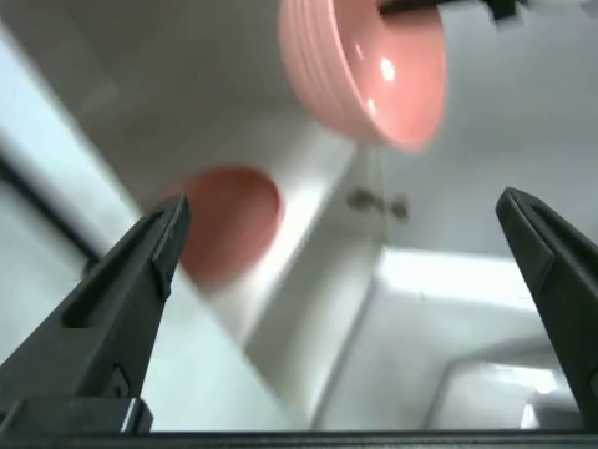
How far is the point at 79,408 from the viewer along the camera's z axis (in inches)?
2.57

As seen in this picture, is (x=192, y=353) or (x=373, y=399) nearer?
(x=192, y=353)

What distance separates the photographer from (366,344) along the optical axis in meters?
0.752

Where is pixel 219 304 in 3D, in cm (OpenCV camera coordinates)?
(-7.5, 7.8, 40.0)

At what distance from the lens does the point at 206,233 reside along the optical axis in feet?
1.462

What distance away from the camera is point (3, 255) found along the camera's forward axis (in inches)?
6.55

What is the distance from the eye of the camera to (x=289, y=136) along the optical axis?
0.569 meters

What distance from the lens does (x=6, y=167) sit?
14.6 centimetres

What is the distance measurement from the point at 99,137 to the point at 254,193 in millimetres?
372

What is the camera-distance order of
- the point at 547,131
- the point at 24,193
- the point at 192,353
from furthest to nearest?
1. the point at 547,131
2. the point at 192,353
3. the point at 24,193

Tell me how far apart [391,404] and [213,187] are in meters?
0.466

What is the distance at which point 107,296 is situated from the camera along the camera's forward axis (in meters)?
0.090

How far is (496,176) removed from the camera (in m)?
0.549

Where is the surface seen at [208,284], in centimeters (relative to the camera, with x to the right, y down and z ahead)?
(-8.8, 6.0, 40.9)

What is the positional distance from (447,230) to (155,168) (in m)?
0.450

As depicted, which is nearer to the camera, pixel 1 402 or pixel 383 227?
pixel 1 402

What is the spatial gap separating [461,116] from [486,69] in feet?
0.212

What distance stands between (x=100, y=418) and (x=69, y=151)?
0.148m

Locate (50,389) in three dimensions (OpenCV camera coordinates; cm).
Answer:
(-4.0, 2.7, 6.7)

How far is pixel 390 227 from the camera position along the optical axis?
0.680 metres

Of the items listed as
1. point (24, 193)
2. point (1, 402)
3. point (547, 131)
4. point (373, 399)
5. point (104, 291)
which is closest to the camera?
point (1, 402)

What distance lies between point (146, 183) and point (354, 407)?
482 mm

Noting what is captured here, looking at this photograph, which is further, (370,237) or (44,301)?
(370,237)
